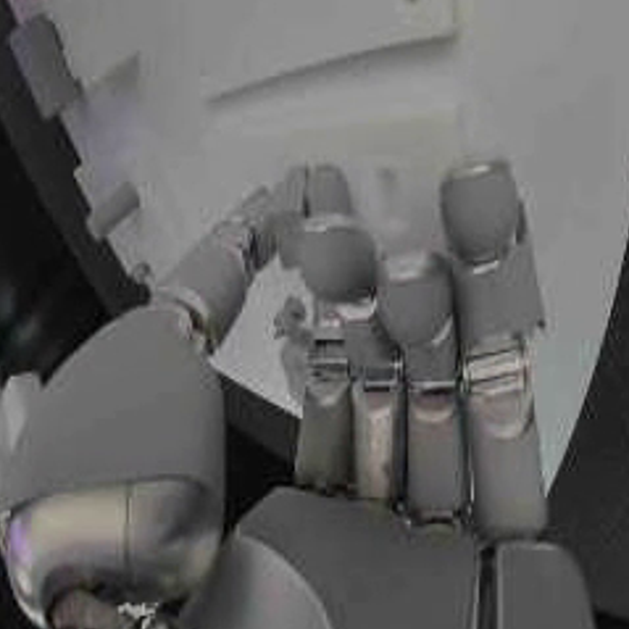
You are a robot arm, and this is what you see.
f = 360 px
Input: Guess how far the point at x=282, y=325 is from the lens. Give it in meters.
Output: 0.201 m
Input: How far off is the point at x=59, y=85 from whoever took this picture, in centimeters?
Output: 18.7 cm
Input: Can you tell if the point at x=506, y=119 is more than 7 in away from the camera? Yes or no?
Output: No
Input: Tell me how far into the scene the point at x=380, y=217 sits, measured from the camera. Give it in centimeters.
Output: 12.3 cm
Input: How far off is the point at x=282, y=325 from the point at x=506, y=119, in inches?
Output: 5.6 in
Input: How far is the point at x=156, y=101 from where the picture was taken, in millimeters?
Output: 167 mm
